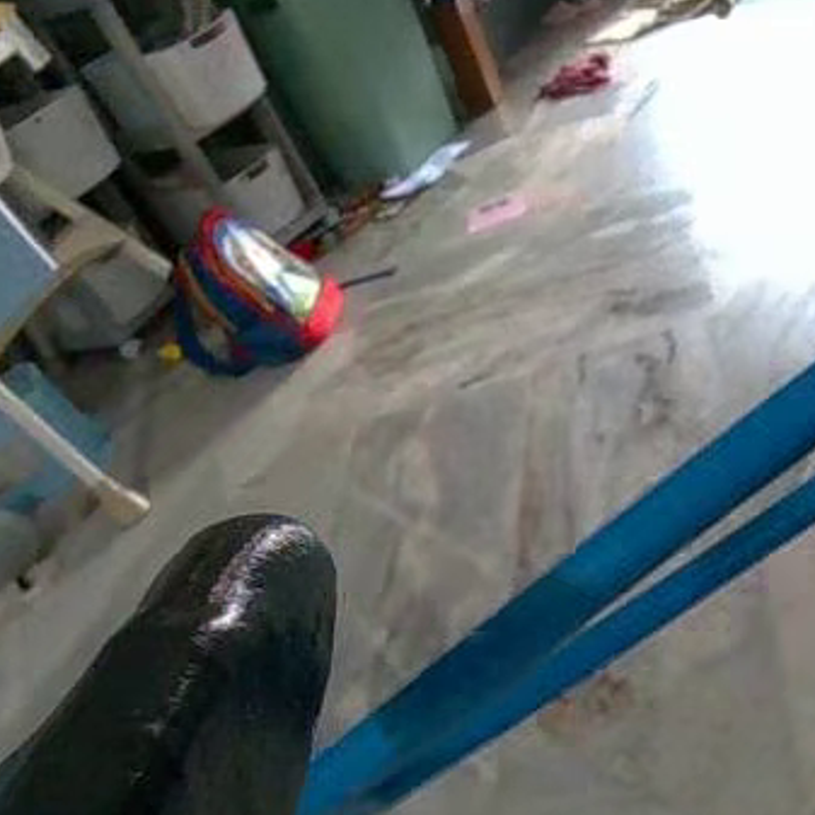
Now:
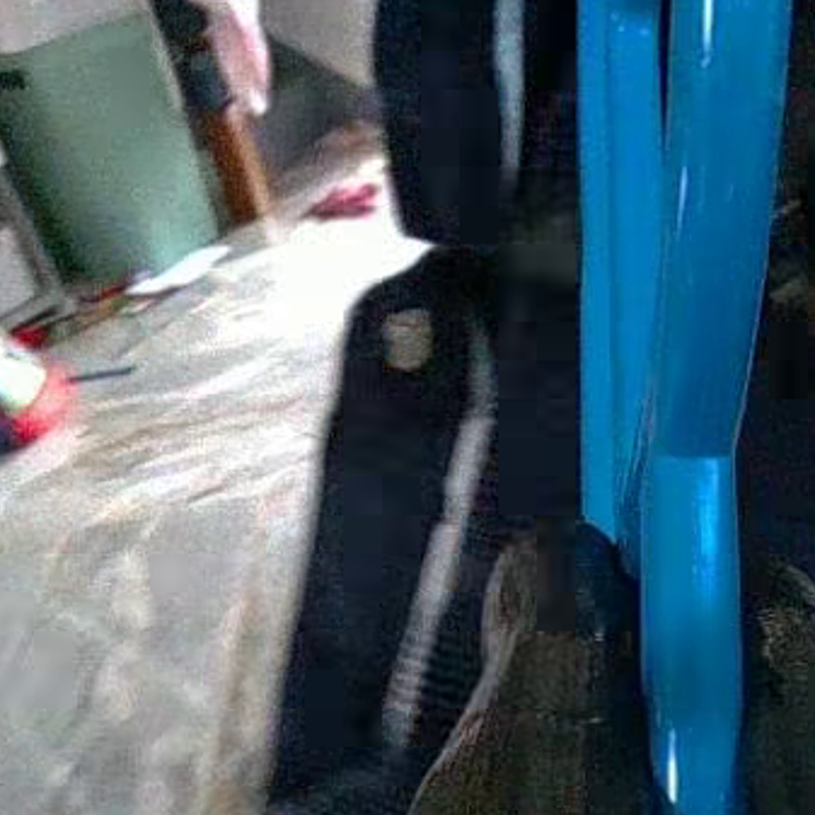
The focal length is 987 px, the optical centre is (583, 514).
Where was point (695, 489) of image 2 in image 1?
moved
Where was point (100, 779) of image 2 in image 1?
[412, 642]
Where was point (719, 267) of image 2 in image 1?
moved
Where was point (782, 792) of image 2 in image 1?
on the gripper
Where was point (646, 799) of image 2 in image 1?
on the gripper
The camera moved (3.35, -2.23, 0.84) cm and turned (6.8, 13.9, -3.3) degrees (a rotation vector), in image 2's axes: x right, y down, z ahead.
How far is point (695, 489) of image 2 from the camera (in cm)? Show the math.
Same point in image 1: it moved, so can't triangulate
Depth by eye: about 7.0 cm
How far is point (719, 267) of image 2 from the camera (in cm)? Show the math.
Same point in image 1: it moved, so can't triangulate
Depth by eye: about 6.4 cm
